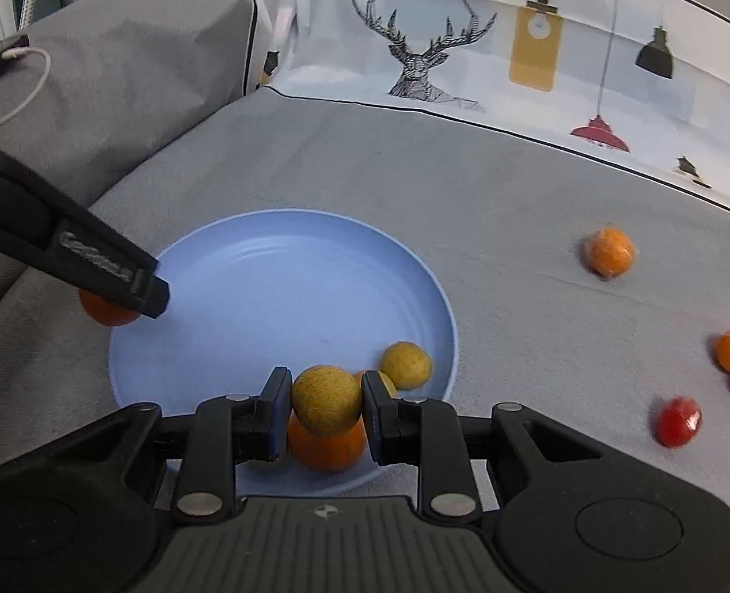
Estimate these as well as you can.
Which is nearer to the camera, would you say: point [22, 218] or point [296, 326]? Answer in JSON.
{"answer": "point [22, 218]"}

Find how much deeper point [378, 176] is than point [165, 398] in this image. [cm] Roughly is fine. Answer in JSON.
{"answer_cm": 16}

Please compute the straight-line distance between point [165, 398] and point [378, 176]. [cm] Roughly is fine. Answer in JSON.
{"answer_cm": 26}

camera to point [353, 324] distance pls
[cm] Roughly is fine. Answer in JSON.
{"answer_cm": 26}

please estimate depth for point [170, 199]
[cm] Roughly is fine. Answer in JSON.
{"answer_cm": 33}

